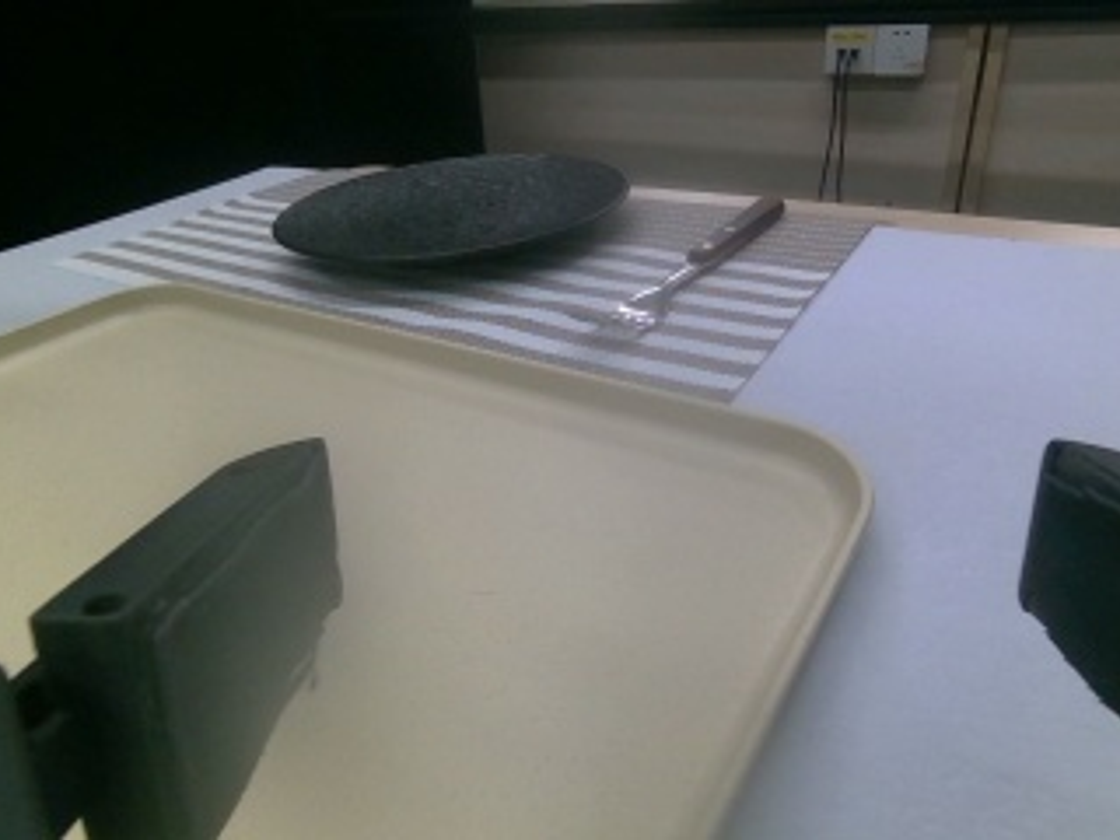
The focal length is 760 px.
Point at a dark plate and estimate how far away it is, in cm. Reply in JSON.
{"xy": [463, 208], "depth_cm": 48.6}
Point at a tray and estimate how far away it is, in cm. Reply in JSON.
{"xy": [600, 530], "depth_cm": 21.5}
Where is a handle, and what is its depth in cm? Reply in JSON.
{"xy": [754, 218], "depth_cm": 41.7}
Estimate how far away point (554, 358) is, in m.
0.312
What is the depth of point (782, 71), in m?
1.407
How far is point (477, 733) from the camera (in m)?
0.162
